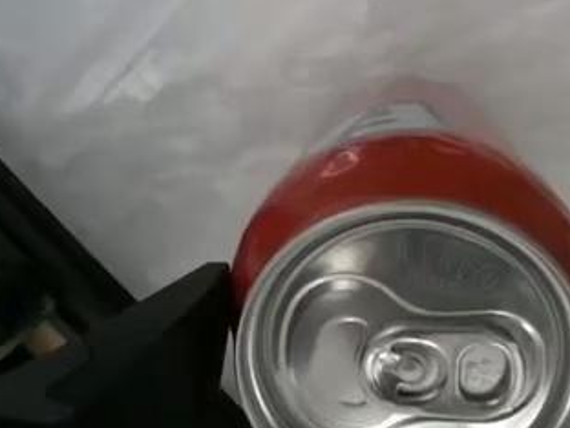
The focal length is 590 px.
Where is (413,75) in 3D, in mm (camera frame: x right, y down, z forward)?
(41, -44, 184)

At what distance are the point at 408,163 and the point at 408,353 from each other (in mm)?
27

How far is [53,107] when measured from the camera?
0.215 m

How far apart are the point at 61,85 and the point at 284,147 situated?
0.266 feet

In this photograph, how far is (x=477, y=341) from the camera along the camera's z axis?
8.2 cm

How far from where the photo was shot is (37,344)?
0.224m

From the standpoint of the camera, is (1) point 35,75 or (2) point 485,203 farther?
(1) point 35,75

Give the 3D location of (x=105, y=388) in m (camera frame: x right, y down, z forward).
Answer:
(-0.019, 0.019, 0.067)

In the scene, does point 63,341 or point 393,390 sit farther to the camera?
point 63,341

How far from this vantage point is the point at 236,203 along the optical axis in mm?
213

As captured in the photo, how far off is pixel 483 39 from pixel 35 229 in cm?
16.7

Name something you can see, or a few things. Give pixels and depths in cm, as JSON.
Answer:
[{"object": "red soda can", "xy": [413, 187], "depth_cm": 8.2}]

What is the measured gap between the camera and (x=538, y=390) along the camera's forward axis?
8.2 cm

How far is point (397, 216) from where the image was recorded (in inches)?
3.16

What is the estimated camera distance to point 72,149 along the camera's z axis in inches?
8.63

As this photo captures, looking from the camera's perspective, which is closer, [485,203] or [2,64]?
[485,203]

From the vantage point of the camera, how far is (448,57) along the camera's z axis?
180mm

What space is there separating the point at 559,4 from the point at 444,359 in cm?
13.3
